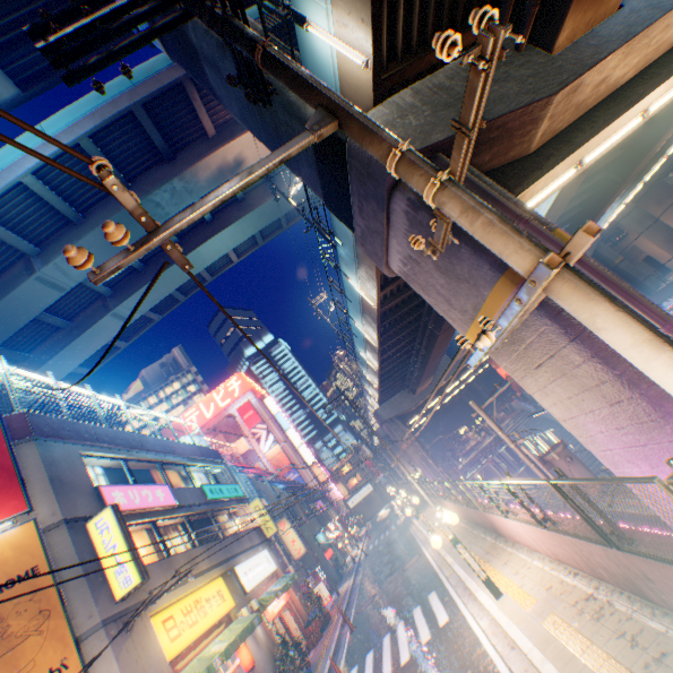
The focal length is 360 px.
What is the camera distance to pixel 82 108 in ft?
59.0

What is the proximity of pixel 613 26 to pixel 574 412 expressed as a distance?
7.98 meters

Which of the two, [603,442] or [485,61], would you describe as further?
[603,442]

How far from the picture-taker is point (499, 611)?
8.83 metres

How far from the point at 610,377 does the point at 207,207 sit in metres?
6.32

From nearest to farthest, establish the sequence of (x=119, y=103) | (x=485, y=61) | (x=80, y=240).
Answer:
(x=485, y=61), (x=119, y=103), (x=80, y=240)

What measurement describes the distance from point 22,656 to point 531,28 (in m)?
17.7

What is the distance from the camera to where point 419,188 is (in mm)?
2521

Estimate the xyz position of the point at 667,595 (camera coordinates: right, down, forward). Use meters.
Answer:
(4.55, 3.55, 5.12)

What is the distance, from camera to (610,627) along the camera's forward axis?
599 centimetres

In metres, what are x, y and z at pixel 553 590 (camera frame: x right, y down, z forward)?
(4.63, 5.41, 7.92)

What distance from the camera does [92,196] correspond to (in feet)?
64.9

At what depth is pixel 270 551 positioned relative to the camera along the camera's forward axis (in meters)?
22.9

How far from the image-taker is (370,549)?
36553 millimetres

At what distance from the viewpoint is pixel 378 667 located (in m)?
11.8

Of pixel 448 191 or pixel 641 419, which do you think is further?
pixel 641 419

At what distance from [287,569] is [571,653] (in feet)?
67.8

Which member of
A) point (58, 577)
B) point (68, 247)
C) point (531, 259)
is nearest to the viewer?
point (531, 259)

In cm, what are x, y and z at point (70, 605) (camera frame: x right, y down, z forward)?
(-693, 700, 956)

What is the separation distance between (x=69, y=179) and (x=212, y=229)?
8.66m

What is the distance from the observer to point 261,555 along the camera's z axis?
70.6 feet

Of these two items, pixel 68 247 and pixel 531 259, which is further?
pixel 68 247

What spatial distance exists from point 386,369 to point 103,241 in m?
19.6
